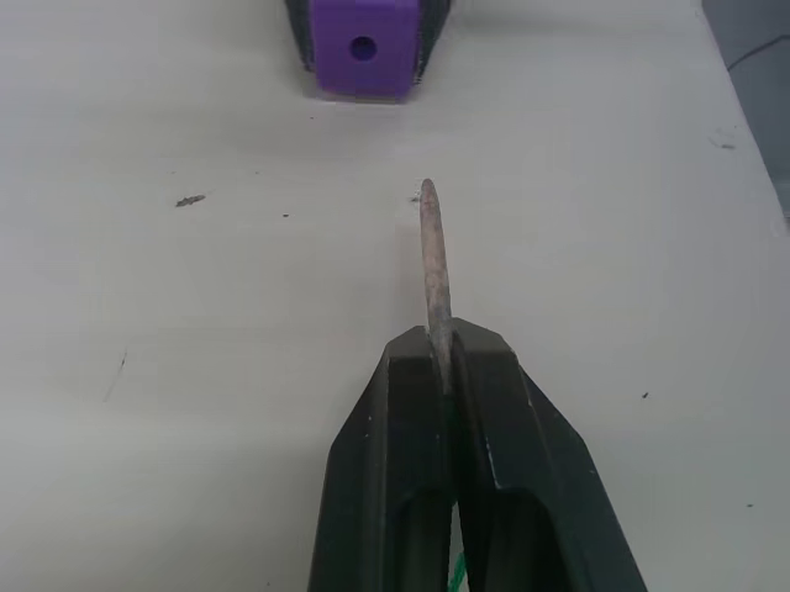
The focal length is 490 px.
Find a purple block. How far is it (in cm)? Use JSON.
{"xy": [365, 40], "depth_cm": 13.6}
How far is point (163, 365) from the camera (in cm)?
10.5
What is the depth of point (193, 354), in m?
0.107
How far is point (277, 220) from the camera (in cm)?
12.5
